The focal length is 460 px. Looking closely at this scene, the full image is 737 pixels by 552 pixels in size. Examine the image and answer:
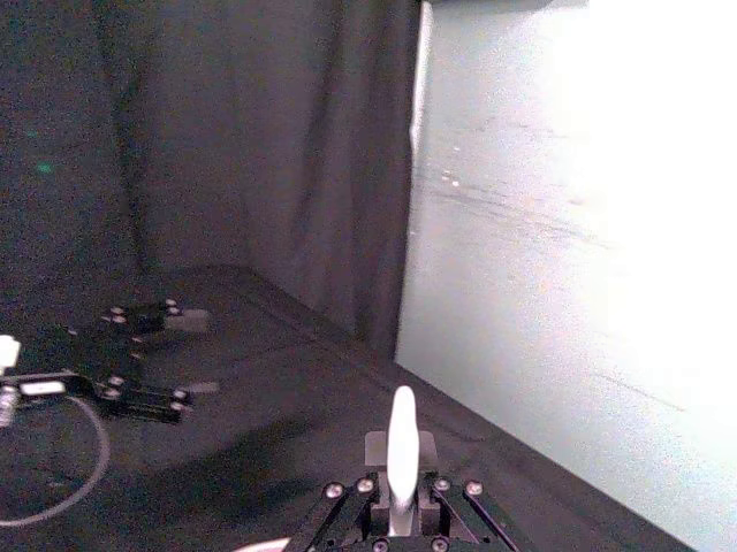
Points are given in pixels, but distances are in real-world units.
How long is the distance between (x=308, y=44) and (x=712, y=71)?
57.5 cm

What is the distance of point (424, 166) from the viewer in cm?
86.8

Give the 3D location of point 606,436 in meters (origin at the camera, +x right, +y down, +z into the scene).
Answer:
(0.371, 0.249, 0.700)

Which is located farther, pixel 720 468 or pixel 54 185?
pixel 54 185

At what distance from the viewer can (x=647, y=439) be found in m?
0.66

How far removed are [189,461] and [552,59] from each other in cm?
68.9

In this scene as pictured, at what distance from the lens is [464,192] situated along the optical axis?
2.659 ft

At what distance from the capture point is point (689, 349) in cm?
59.5

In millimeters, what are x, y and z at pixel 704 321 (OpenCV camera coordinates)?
(432, 57, 576)

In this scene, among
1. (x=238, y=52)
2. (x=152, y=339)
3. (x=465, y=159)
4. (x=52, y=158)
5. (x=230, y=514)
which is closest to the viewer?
(x=230, y=514)

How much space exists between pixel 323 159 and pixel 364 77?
16.1cm

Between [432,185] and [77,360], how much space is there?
67.6cm

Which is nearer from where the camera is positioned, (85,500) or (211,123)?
(85,500)

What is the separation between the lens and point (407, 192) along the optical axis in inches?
34.04

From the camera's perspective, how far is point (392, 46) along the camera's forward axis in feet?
2.58

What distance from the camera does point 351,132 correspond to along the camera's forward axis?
83.1 cm

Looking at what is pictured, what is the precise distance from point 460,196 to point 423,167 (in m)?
0.10

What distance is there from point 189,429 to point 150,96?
1.717ft

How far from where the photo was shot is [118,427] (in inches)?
17.02

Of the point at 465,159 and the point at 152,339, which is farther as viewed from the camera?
the point at 465,159

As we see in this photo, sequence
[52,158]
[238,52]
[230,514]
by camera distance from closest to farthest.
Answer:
[230,514] → [52,158] → [238,52]

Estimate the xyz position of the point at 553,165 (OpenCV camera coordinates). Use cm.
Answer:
(28.0, -16.9, 68.2)

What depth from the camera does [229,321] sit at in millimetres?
650
